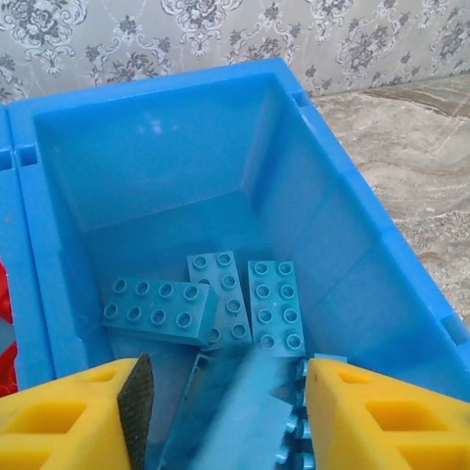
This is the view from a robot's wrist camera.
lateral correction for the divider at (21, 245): left
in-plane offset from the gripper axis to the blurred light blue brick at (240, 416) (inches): right by 0.3, then down by 4.0
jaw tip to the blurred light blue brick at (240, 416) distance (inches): 4.9
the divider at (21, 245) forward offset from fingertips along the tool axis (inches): 2.5
